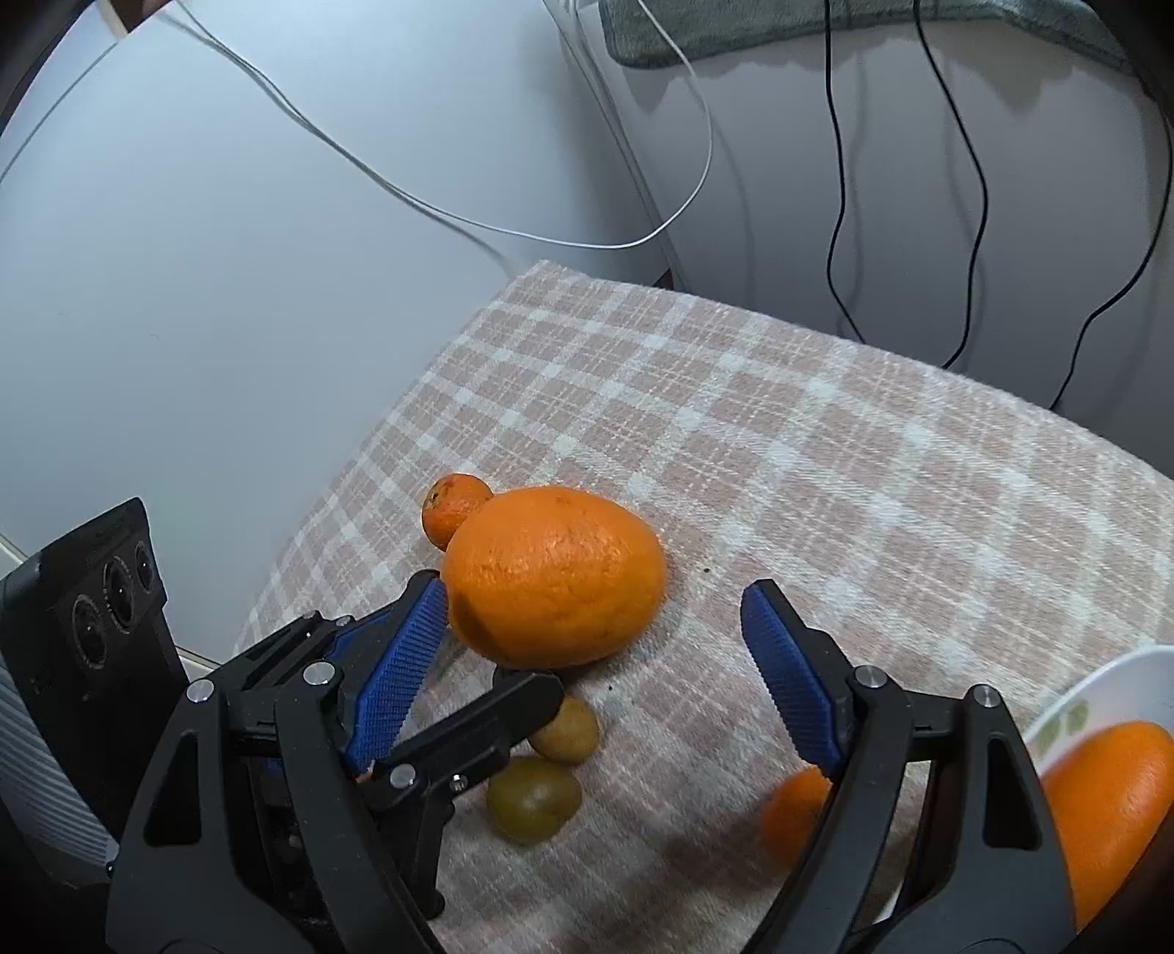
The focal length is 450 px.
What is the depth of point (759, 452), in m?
0.18
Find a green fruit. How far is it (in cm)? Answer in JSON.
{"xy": [533, 798], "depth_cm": 11.4}
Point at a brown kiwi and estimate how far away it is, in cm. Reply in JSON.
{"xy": [566, 731], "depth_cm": 13.2}
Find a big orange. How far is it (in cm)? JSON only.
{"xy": [555, 577], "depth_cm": 11.8}
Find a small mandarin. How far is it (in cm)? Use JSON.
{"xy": [454, 506], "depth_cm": 19.7}
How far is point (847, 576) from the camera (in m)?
0.14
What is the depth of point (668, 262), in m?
0.49
